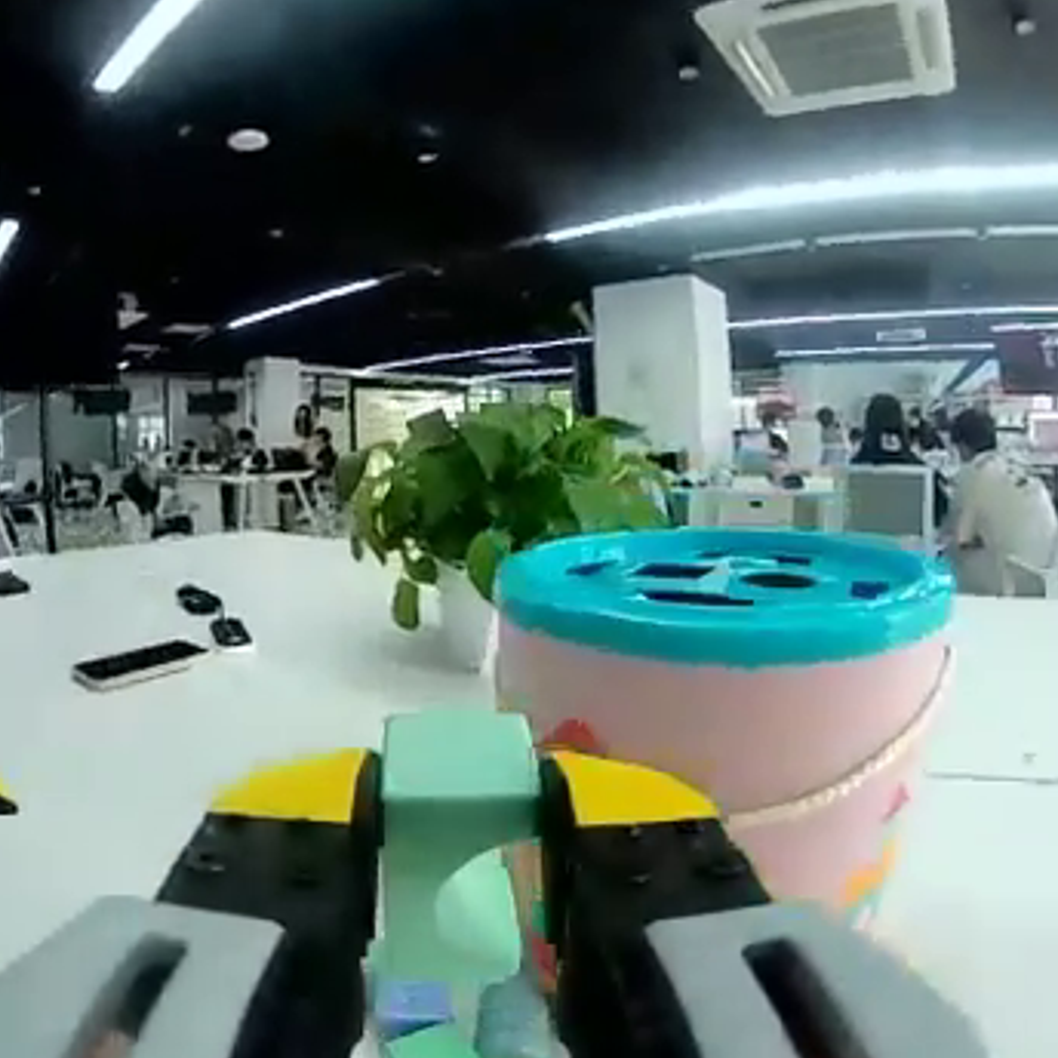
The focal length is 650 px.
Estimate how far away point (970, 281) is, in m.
4.28
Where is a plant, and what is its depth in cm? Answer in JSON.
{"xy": [518, 475], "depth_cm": 63.2}
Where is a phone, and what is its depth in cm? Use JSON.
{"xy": [121, 668], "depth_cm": 63.9}
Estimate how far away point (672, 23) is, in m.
2.03
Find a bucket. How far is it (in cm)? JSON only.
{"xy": [764, 665], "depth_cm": 16.2}
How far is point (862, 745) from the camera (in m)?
0.16
